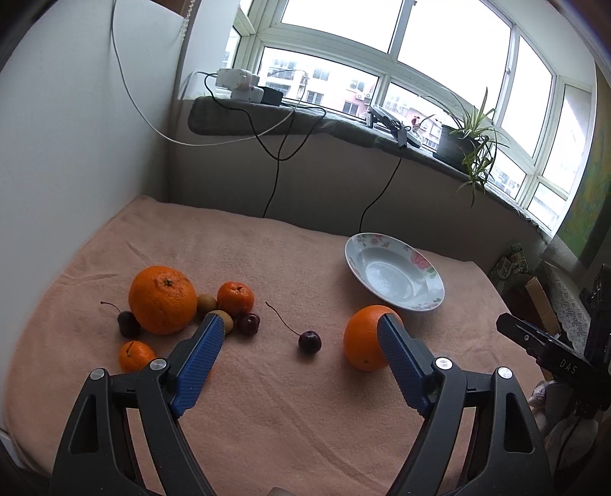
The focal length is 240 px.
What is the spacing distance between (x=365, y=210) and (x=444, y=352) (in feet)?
1.23

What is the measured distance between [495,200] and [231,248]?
0.79 meters

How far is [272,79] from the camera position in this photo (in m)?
0.98

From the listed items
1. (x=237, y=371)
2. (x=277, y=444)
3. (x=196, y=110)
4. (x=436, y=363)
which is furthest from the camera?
(x=196, y=110)

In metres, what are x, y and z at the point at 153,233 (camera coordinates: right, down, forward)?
(-0.227, -0.032, 0.311)

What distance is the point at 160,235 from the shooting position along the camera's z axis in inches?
12.26

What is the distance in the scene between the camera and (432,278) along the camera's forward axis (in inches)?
14.01

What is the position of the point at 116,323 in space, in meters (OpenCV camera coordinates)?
(-0.196, 0.074, 0.185)

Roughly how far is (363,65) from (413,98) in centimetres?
35.3

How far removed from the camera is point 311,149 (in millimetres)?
471

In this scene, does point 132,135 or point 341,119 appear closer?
point 132,135

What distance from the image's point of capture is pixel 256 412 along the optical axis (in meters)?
0.17

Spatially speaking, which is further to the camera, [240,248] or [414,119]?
[414,119]

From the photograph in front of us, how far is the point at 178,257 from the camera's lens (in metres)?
0.29

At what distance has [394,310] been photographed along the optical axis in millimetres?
313

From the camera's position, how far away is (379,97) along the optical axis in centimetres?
102.4

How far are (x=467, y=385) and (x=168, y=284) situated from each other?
0.23 metres

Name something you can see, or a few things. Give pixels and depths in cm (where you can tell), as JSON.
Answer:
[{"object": "power strip", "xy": [239, 82], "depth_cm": 39.7}, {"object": "floral plate", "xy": [395, 273], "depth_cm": 37.7}, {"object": "stemmed cherry", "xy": [309, 342], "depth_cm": 22.3}, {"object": "lone orange", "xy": [363, 338], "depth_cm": 20.5}, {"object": "white wall", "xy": [69, 153]}, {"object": "mandarin", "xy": [236, 298], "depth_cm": 23.4}]
